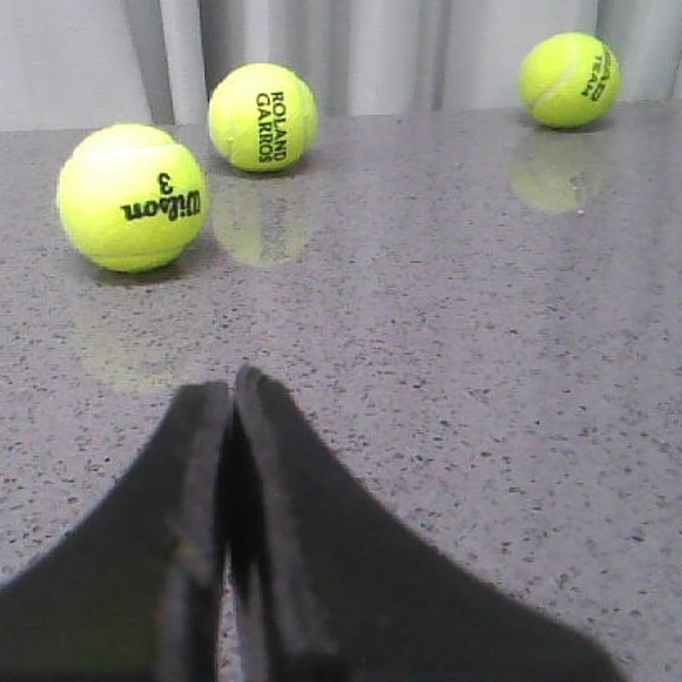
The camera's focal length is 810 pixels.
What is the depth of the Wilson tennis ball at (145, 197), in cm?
36.1
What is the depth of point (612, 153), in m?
0.524
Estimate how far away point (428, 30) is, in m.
0.640
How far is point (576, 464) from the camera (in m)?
0.242
